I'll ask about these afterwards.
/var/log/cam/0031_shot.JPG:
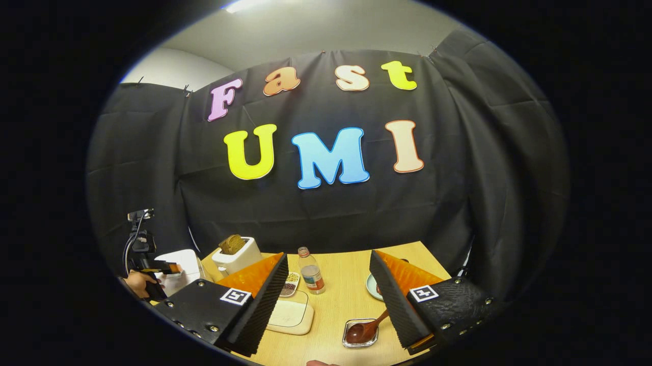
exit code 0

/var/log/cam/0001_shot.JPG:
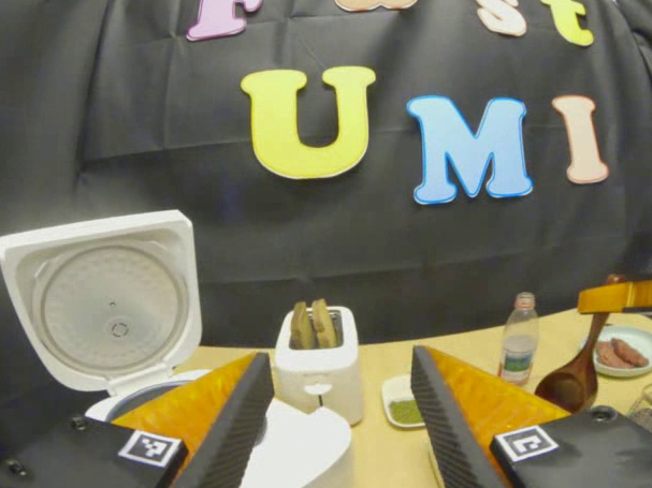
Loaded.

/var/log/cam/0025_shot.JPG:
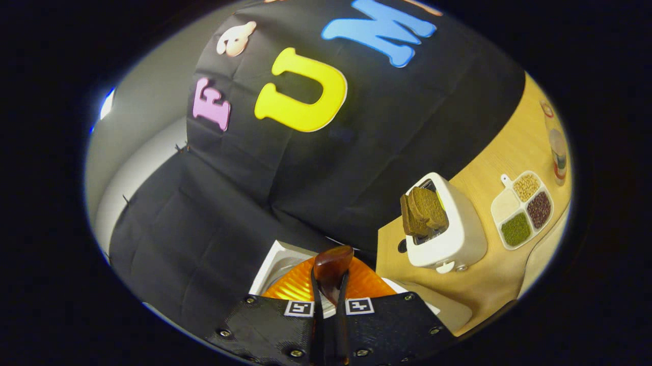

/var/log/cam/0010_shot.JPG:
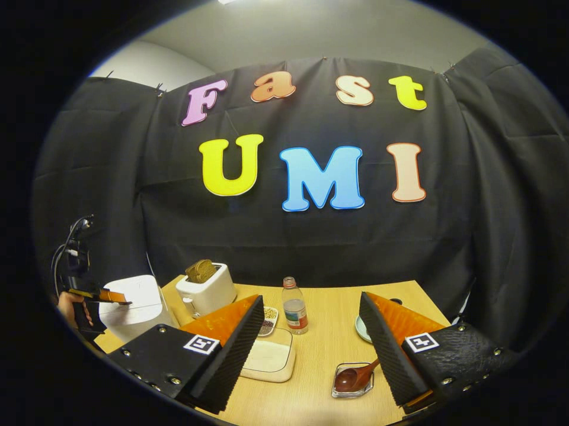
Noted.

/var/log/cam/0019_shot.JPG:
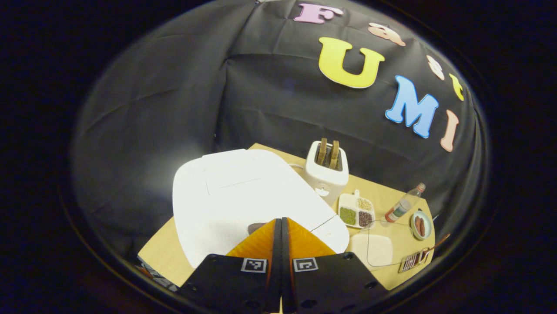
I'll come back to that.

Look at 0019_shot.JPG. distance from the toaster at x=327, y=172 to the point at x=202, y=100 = 742 mm.
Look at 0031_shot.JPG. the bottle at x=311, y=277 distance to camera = 422 mm.
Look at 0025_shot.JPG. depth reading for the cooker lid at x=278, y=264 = 254 mm.
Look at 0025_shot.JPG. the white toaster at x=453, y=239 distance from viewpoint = 186 mm.
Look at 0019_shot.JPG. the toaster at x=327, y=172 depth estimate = 389 mm.
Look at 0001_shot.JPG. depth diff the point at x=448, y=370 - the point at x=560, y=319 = -689 mm.
